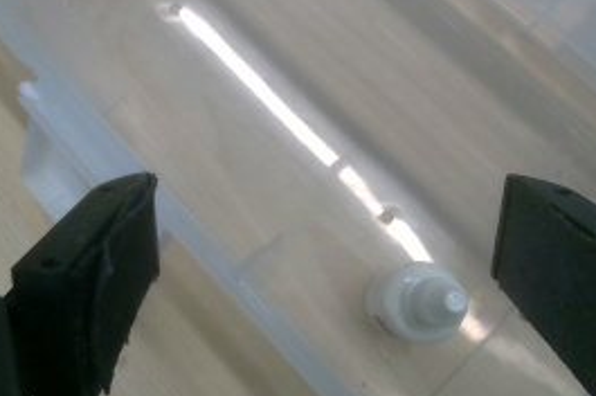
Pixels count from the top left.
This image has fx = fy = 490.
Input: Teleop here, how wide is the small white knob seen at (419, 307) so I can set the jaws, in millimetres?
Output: It measures about 28mm.
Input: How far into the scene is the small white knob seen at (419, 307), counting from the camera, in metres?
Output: Roughly 0.169m from the viewpoint.
